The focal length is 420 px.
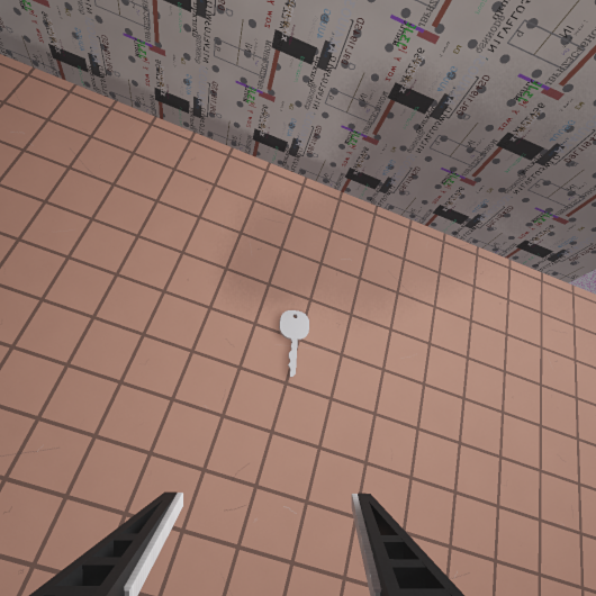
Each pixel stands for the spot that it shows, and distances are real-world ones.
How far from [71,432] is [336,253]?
270mm

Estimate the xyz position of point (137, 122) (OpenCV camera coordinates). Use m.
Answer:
(-0.159, -0.174, 0.416)

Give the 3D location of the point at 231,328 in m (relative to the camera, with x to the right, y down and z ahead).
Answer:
(-0.057, 0.026, 0.356)

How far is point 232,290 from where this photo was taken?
0.370 m

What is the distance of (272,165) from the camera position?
1.432 feet

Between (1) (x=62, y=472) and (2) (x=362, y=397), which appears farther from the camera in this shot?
(2) (x=362, y=397)

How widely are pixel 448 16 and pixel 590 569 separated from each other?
2.142 feet

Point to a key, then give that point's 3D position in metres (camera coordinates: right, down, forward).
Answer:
(294,333), at (-0.003, 0.031, 0.365)

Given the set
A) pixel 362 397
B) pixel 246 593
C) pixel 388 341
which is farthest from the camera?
pixel 388 341

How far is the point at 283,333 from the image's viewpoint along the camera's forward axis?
0.363 m

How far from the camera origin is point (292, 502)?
12.42 inches

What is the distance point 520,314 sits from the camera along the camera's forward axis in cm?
44.1

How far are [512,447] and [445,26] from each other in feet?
1.812

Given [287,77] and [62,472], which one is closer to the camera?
[62,472]

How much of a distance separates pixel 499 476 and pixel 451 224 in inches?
25.96

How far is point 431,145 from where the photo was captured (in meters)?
0.758

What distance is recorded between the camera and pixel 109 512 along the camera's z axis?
0.933ft

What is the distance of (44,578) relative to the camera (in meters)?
0.263
